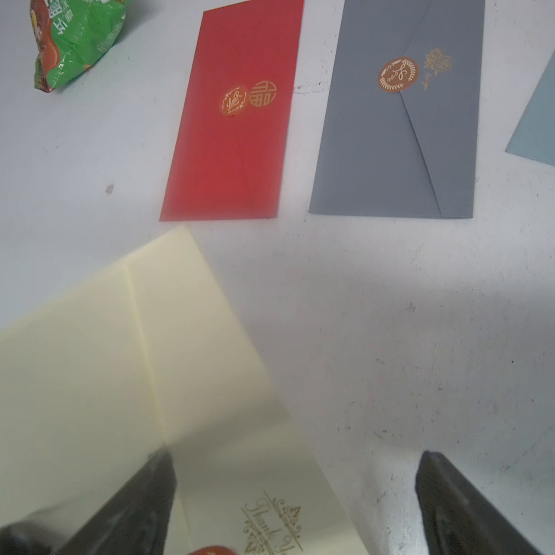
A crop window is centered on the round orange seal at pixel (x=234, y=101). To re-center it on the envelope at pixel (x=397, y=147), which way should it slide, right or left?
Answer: right
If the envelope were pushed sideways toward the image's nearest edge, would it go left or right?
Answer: right
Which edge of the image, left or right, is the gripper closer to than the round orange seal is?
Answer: right
